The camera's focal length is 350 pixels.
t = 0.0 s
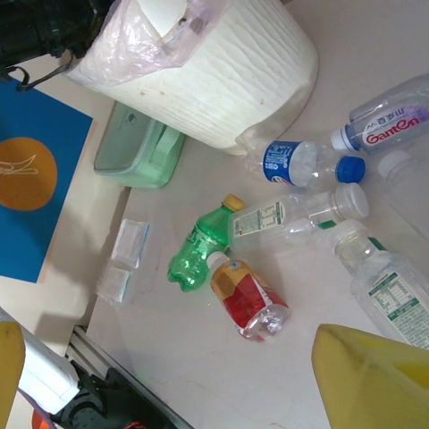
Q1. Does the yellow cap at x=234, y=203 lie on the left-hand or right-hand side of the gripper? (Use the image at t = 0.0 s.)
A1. right

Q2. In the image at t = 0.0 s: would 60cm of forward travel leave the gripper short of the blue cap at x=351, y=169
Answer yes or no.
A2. no

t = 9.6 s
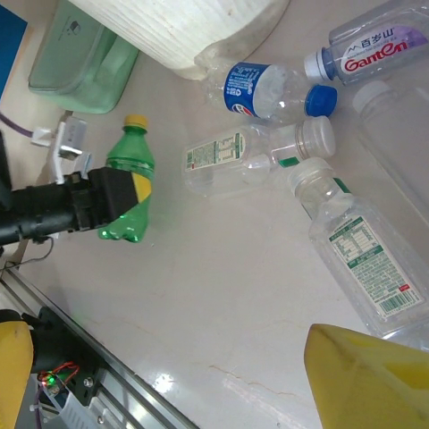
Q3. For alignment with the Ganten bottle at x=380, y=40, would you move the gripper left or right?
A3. right

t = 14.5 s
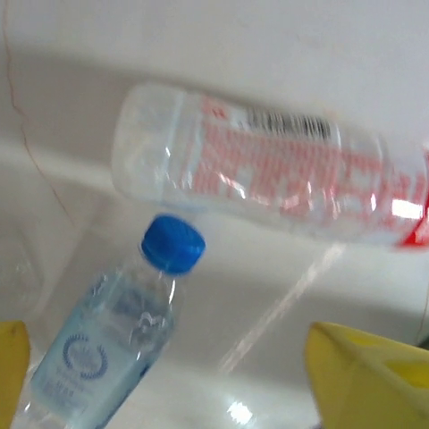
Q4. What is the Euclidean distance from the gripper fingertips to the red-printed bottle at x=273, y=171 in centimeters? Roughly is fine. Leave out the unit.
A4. 8

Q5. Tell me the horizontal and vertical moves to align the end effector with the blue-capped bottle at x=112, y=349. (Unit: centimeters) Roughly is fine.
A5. left 3, down 8

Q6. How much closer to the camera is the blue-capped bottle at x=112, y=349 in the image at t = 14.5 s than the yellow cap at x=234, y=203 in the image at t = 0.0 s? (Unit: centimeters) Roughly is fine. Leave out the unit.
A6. 32

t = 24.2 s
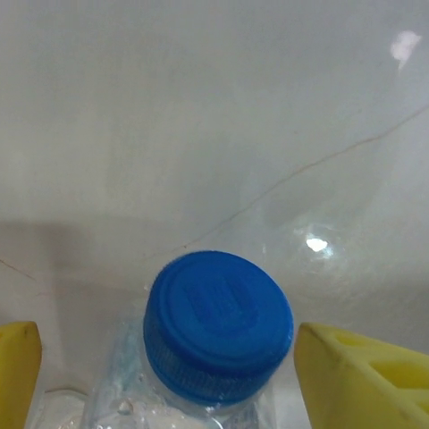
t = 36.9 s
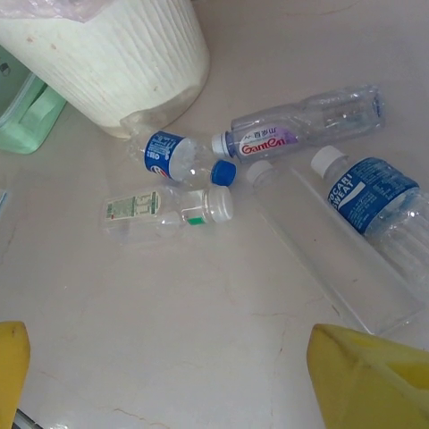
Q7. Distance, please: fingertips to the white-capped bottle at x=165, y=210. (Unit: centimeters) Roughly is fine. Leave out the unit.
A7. 31

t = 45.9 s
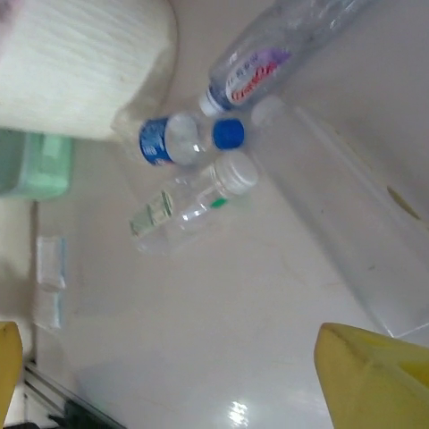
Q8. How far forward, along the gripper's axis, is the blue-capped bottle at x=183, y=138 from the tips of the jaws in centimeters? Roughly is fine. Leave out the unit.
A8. 30

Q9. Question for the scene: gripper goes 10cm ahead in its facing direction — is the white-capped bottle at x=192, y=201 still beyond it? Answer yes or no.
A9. yes

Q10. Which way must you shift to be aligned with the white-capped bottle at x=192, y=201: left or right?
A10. right

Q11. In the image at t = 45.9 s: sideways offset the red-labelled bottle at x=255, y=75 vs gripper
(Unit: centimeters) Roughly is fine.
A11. right 8

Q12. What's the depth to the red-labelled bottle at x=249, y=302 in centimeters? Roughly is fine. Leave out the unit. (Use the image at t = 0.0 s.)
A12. 40

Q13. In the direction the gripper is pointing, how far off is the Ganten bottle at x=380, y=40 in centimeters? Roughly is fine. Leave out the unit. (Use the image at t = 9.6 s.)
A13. 26

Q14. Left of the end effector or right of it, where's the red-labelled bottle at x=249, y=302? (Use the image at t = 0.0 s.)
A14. right

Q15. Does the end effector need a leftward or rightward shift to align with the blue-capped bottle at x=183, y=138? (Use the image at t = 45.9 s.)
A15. right

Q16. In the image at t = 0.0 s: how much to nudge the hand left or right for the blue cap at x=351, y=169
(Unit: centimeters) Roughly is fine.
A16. right 20

